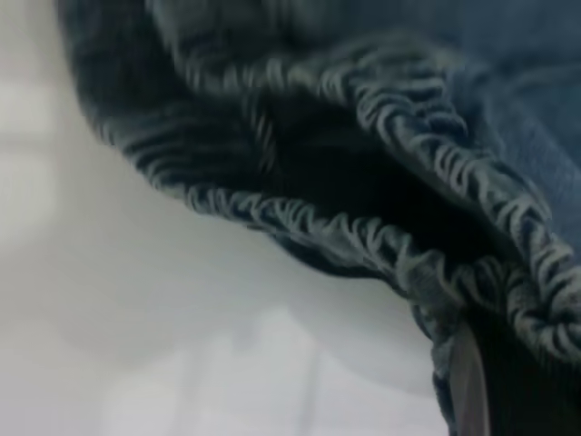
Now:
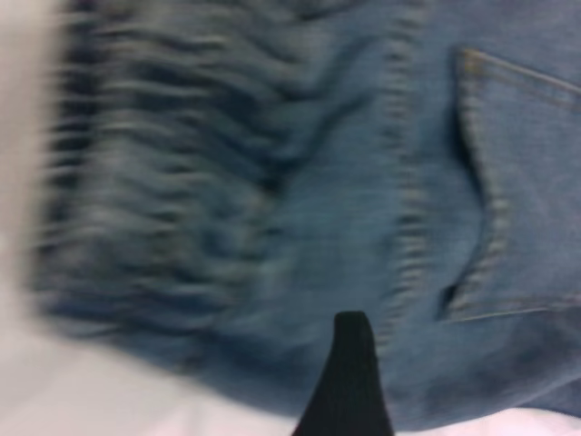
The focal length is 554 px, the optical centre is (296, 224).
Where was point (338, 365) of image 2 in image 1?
on the gripper
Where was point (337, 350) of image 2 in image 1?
on the gripper
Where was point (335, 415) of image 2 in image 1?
on the gripper
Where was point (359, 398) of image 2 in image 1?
on the gripper
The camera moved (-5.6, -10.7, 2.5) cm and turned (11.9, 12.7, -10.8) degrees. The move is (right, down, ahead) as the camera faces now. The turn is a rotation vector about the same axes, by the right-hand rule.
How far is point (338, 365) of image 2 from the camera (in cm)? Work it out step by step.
In image 1: it moves with the camera, so can't triangulate
Estimated depth ≈ 10.1 cm
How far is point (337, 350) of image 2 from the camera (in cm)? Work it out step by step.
In image 1: it moves with the camera, so can't triangulate
Estimated depth ≈ 10.6 cm
